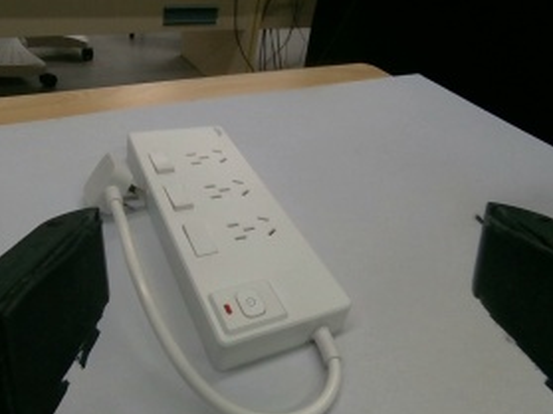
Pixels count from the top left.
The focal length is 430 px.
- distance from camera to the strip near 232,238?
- 0.280 m
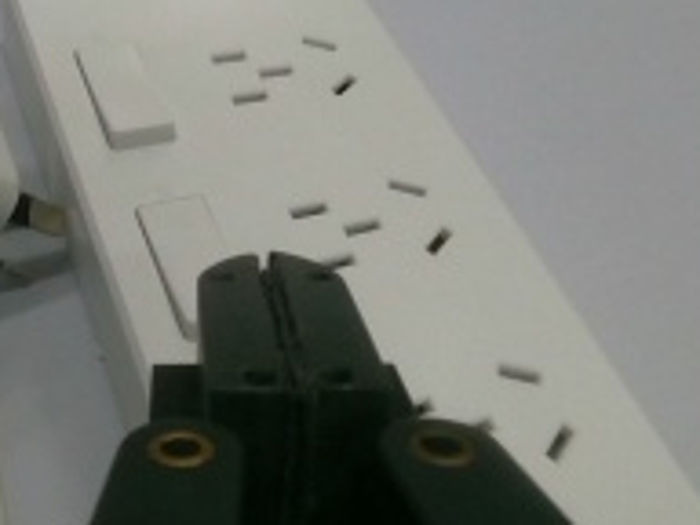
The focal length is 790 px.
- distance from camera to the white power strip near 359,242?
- 0.157 m
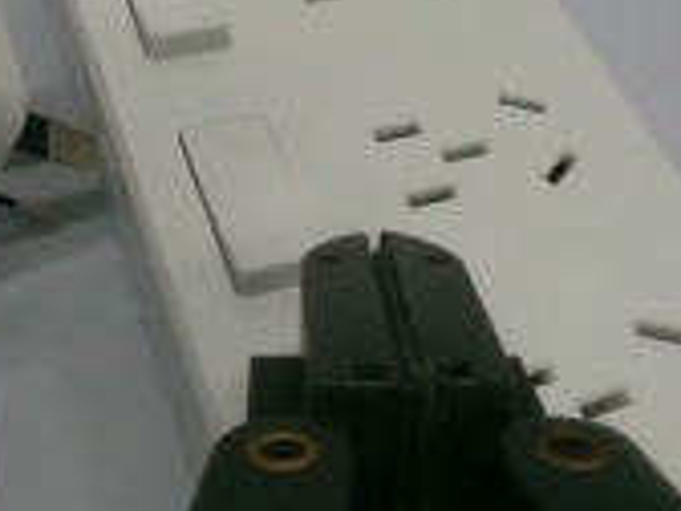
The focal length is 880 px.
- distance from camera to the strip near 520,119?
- 0.146 m
